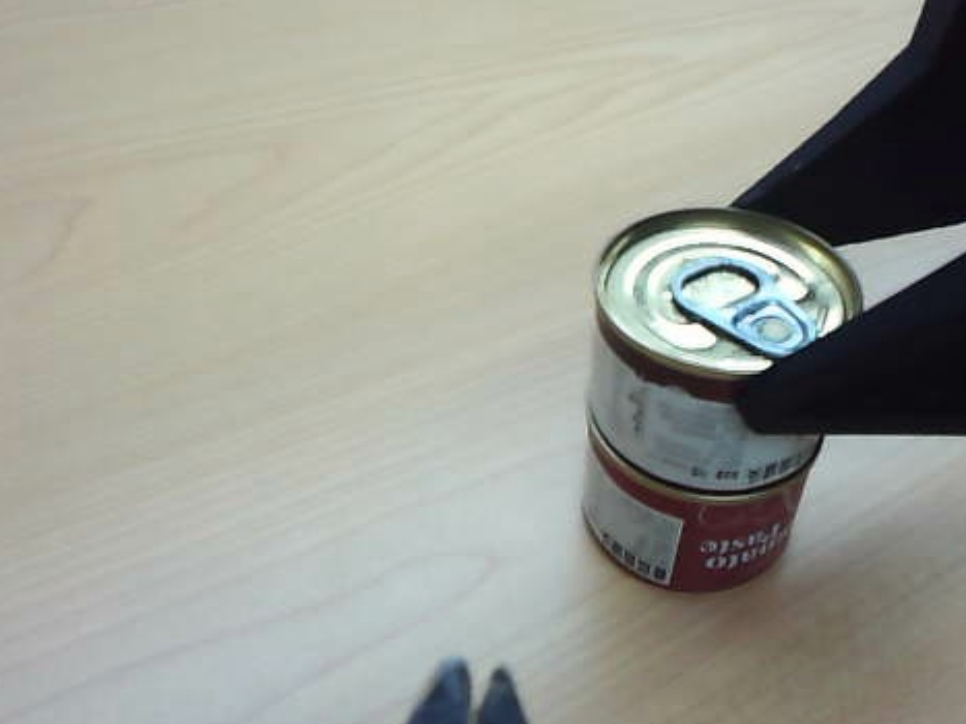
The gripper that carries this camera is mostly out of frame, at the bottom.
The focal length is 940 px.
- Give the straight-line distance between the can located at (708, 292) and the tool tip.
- 0.110 meters
